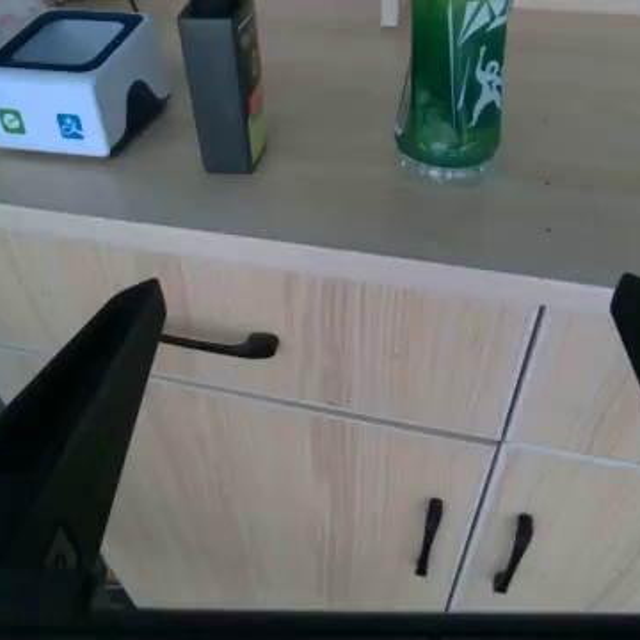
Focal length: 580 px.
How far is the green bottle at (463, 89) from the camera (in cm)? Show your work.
Physical size ≈ 5.7 cm
Edges: (405, 85), (503, 92)
Size in pixels = √((503 − 405)² + (92 − 85)²) = 98 px
Distance = focal length × physical size ÷ size in pixels = 580 × 5.7 ÷ 98 = 33.7 cm
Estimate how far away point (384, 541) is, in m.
0.575
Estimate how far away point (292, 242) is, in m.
0.339
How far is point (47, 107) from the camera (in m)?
0.391
